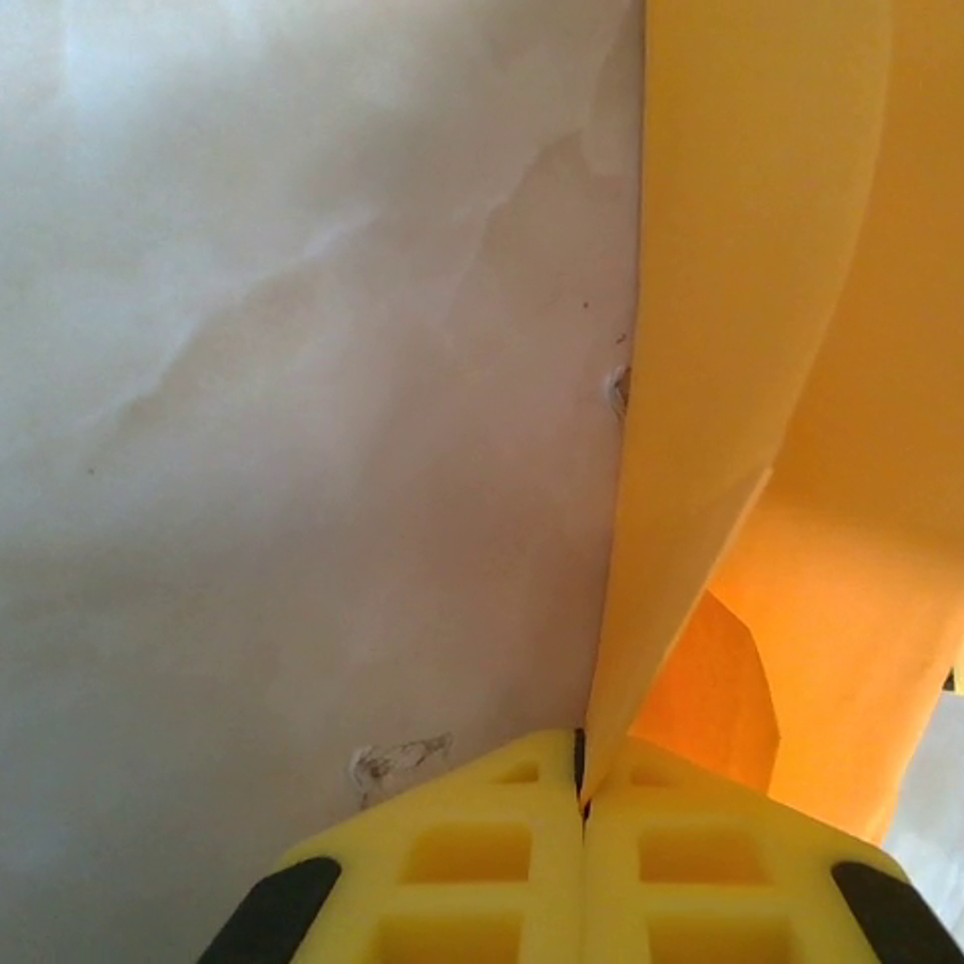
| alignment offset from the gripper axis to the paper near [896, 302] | 38 millimetres to the right, 50 millimetres up. |
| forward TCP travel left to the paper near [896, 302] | 27 millimetres. |
